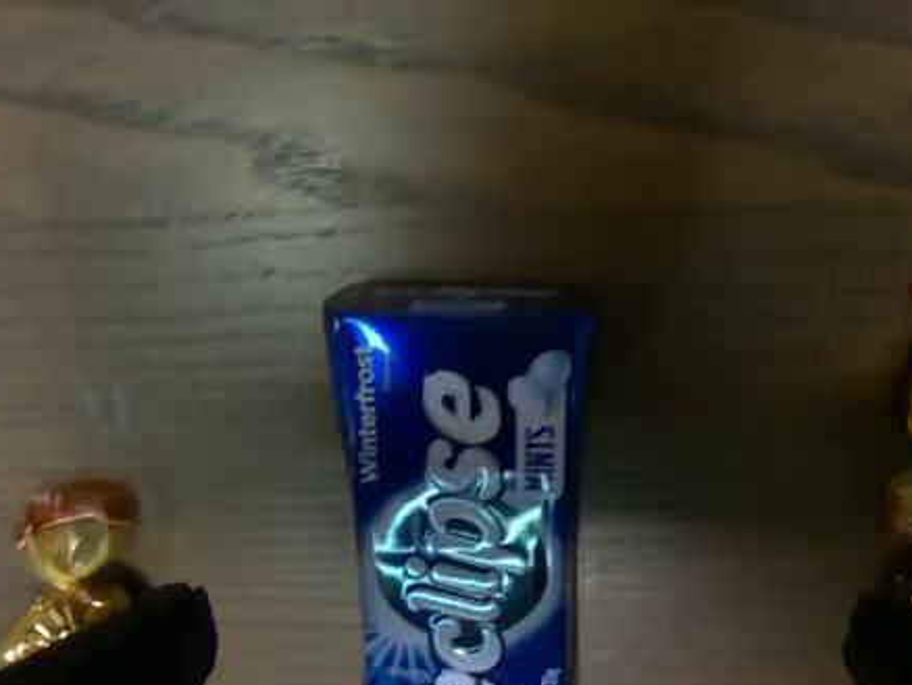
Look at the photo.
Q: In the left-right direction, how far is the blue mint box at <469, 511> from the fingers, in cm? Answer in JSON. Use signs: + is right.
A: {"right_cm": -1.0}
